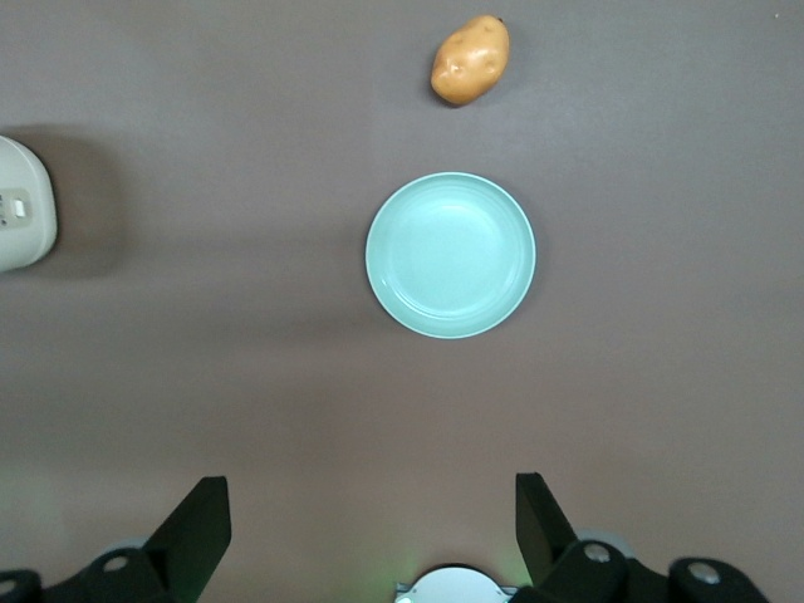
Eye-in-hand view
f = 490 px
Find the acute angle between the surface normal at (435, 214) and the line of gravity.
approximately 1 degree

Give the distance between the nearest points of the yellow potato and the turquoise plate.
approximately 71 millimeters

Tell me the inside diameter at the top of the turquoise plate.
approximately 180 millimeters

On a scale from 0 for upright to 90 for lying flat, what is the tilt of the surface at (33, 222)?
approximately 1 degree

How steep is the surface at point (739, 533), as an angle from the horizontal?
approximately 0 degrees

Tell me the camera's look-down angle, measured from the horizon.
approximately 73 degrees

